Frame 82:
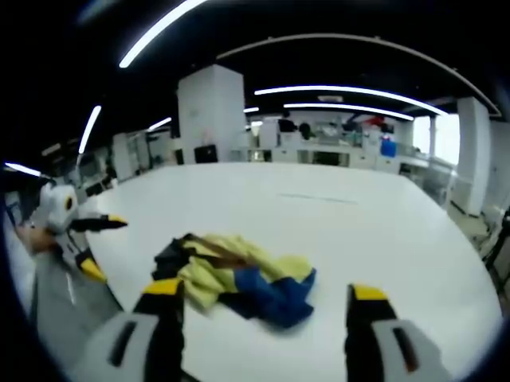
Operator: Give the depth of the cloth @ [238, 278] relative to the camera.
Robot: 21.0 cm
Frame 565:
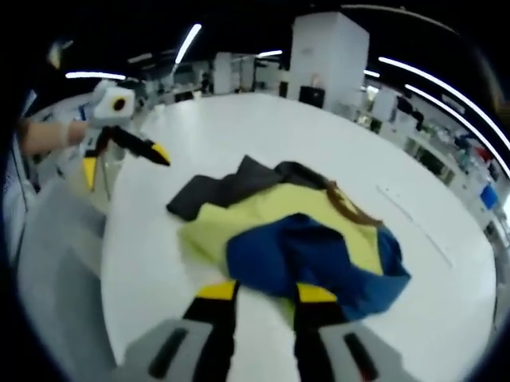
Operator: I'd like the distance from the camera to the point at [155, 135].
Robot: 52.5 cm
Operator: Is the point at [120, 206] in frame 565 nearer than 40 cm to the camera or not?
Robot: Yes
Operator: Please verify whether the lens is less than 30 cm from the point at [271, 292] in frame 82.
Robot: Yes
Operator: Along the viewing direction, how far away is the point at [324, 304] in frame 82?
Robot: 19.9 cm
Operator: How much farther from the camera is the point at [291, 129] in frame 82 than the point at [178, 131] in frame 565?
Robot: 365.6 cm
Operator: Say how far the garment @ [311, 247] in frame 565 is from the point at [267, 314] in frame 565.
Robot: 8.8 cm
